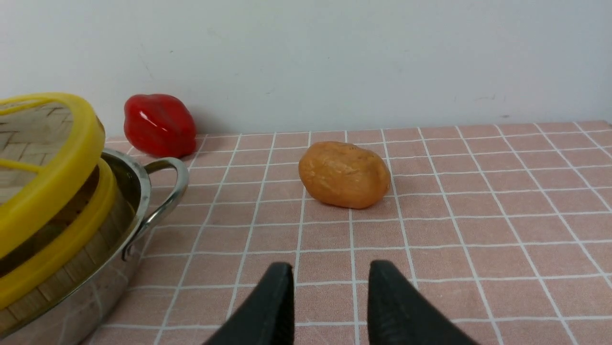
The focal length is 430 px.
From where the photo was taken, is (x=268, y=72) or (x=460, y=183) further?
(x=268, y=72)

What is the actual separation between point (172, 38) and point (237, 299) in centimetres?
35.7

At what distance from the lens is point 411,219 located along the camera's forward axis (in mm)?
406

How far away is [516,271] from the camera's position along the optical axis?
341 millimetres

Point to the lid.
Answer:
(52, 143)

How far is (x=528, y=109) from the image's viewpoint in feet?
1.845

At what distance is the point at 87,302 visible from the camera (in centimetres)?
29.0

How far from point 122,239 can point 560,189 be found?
0.395m

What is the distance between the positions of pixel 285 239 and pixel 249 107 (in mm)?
254

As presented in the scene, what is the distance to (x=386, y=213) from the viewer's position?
41.7cm

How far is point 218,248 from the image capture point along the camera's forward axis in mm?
393

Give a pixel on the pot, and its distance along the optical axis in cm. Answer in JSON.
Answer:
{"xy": [119, 269], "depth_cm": 31.0}

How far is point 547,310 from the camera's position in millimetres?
307

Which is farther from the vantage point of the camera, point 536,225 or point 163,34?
point 163,34

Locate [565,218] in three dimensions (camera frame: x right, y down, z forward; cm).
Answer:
(22.5, 3.4, 39.1)

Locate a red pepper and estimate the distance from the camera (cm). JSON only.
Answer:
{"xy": [158, 124], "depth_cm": 52.0}

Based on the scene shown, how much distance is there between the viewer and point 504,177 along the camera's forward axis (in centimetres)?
45.3

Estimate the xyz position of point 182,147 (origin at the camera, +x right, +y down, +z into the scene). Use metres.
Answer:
(-0.164, -0.041, 0.538)

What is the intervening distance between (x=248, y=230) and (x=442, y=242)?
0.582 ft

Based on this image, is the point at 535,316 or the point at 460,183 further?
the point at 460,183
